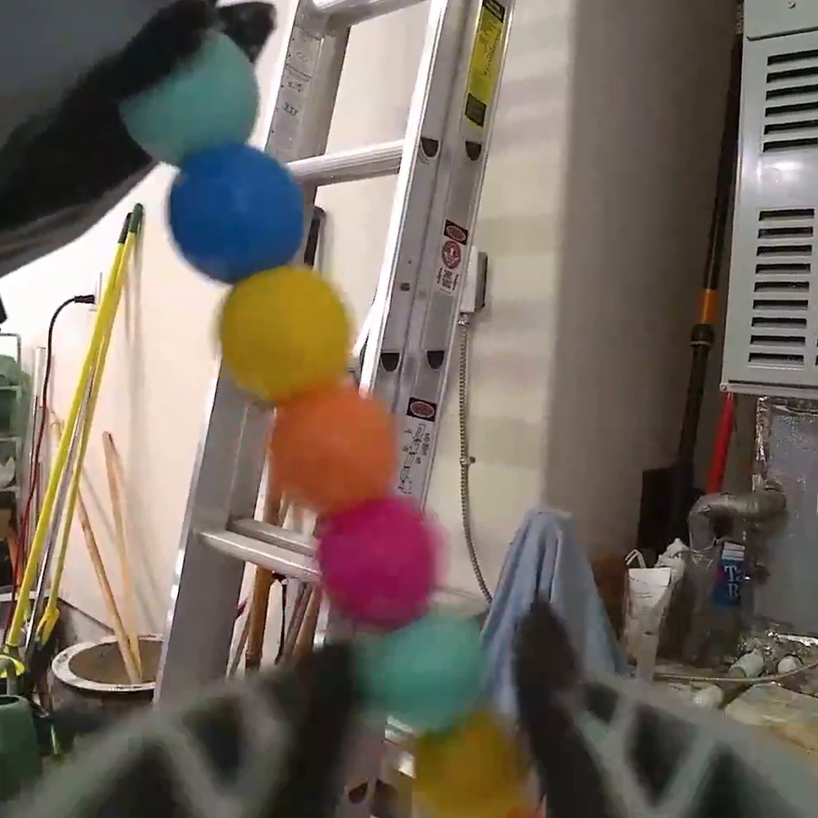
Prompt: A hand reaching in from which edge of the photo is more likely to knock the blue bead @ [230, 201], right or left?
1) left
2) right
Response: 1

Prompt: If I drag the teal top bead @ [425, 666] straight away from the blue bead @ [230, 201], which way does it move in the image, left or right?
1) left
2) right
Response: 2

